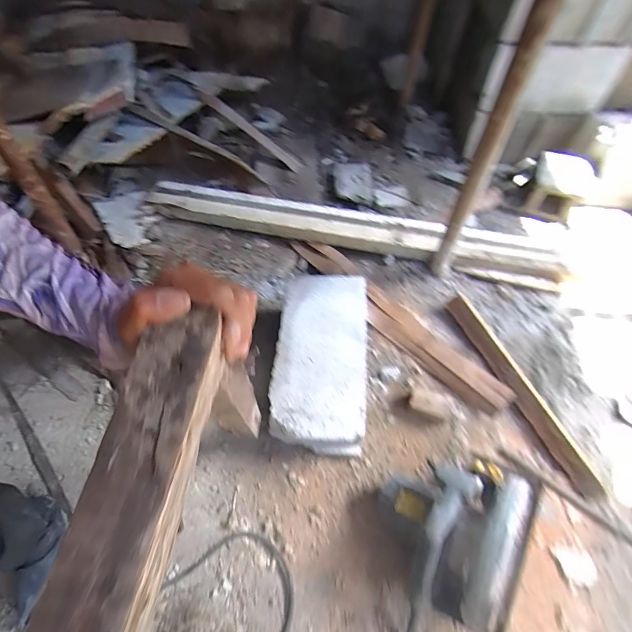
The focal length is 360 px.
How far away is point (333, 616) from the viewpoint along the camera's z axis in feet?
2.079

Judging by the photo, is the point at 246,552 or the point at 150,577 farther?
the point at 246,552

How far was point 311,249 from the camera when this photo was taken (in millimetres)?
1062

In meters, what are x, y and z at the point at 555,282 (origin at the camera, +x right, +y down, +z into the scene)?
(0.633, -0.088, 0.967)

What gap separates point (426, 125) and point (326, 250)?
2.489 ft

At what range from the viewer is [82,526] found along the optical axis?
7.84 inches

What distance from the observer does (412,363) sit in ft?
2.907

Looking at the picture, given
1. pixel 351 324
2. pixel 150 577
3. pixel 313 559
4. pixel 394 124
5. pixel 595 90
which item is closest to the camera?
pixel 150 577

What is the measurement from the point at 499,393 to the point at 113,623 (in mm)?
811

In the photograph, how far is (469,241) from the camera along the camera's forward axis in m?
1.037

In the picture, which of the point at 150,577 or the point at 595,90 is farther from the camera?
the point at 595,90

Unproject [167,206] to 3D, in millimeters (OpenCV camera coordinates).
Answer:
(-461, -340, 1119)

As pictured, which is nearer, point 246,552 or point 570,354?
point 246,552

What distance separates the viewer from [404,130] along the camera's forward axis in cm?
139.7

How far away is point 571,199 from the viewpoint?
3.497 feet

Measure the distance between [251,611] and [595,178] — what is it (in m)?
1.501

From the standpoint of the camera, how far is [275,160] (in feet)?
4.180

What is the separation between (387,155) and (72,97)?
1031 mm

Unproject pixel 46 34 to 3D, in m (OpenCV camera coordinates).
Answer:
(-0.991, -1.036, 1.329)

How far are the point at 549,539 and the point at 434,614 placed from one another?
0.266 meters

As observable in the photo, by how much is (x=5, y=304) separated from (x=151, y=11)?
54.65 inches

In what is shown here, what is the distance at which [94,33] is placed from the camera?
1271 mm

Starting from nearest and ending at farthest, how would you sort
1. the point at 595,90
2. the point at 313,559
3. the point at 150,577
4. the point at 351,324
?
the point at 150,577
the point at 313,559
the point at 351,324
the point at 595,90
